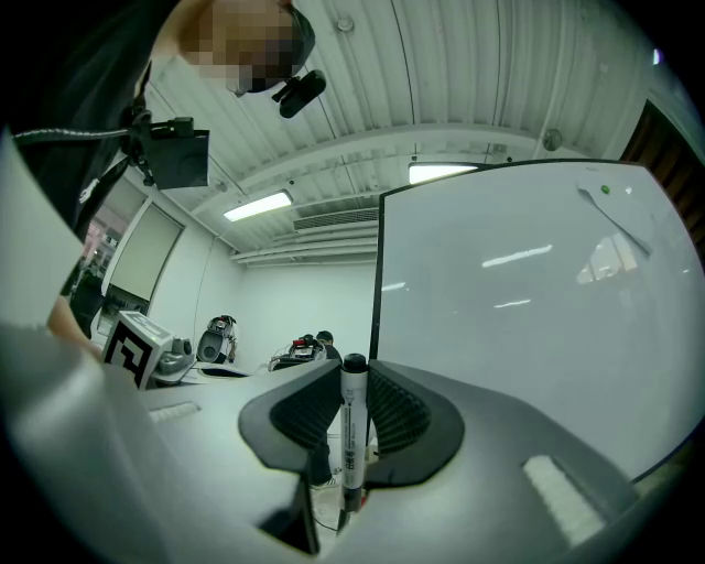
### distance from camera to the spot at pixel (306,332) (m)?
2.66m

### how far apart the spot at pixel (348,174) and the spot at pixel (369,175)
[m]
0.24m

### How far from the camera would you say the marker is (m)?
0.09m

